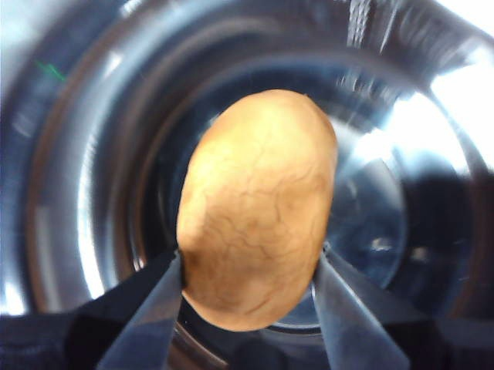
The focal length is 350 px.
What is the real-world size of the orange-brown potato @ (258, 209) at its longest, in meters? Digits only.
0.083
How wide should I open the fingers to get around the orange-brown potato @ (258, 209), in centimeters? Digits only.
5.0
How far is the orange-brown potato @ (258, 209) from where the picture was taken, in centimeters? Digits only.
10.8
